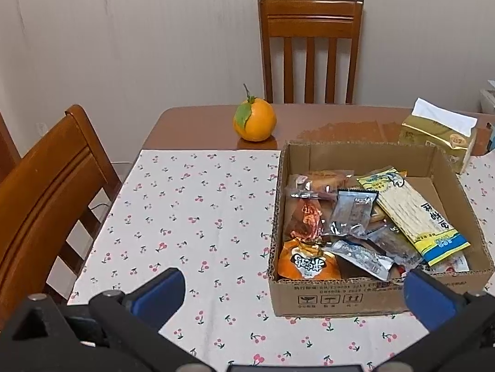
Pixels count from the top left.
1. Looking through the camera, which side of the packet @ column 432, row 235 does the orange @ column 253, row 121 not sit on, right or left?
right
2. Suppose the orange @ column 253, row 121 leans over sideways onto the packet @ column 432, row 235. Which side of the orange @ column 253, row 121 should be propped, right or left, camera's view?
right
